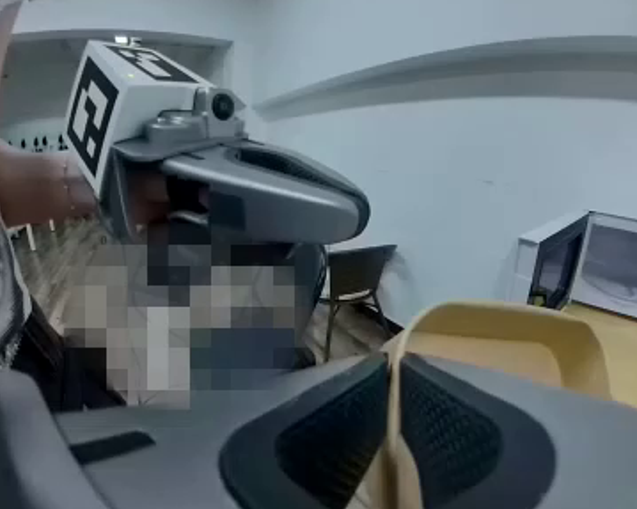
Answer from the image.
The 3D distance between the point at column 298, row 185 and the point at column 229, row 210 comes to 4 centimeters.
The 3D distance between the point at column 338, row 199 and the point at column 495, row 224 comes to 105 centimeters.
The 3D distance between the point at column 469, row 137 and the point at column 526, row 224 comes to 44 centimeters.
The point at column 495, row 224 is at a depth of 92 centimeters.
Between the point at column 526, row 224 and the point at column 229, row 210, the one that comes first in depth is the point at column 229, row 210.
